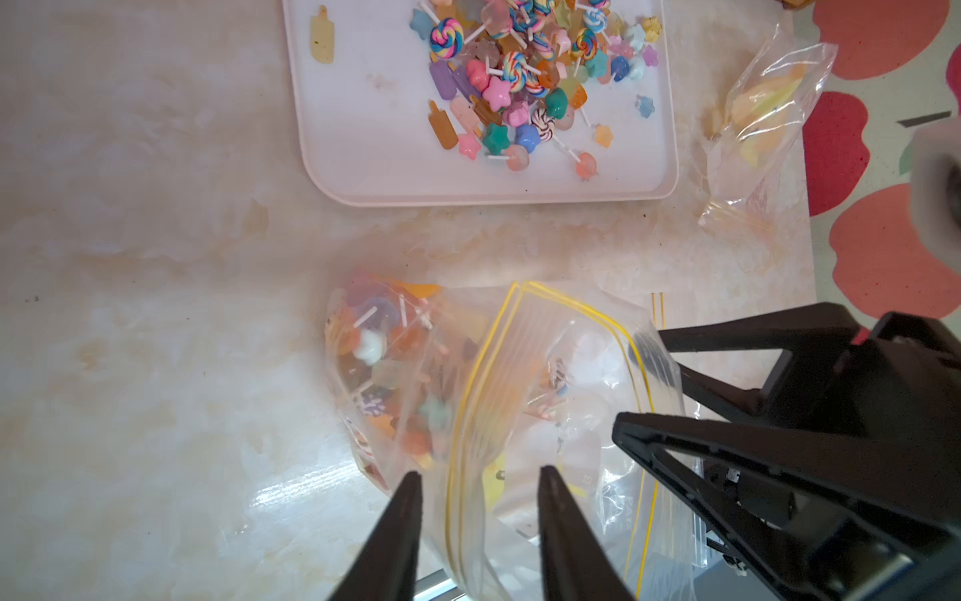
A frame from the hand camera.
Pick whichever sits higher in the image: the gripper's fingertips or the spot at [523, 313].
the spot at [523, 313]

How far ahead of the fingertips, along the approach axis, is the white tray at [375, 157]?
211 millimeters

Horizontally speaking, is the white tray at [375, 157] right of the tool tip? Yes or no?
no

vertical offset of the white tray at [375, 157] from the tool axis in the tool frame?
up 60 millimeters

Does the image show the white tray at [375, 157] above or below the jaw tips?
above

